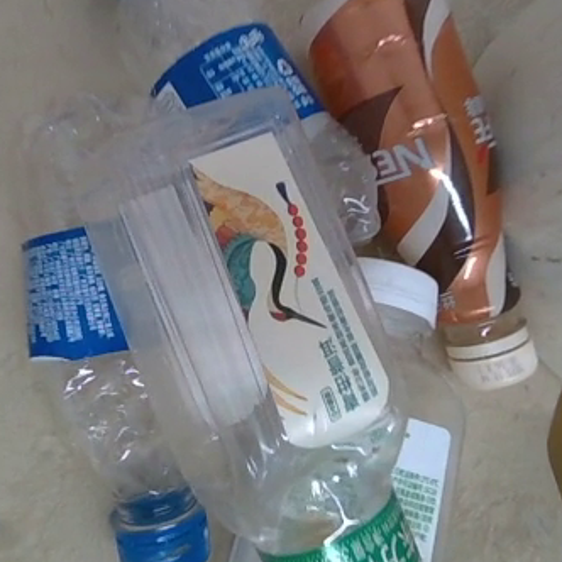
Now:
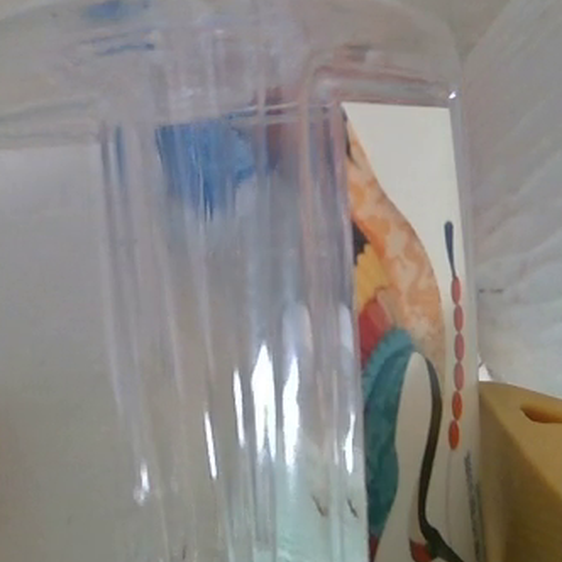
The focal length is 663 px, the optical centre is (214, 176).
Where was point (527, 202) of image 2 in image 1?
out of view
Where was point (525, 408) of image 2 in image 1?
on the gripper
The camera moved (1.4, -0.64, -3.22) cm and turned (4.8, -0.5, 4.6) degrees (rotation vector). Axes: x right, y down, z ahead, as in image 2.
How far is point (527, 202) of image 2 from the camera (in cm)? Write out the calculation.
Same point in image 1: out of view, so can't triangulate
Depth ≈ 23.8 cm
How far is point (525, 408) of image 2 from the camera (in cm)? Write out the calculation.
Same point in image 1: it moves with the camera, so can't triangulate
Depth ≈ 8.0 cm
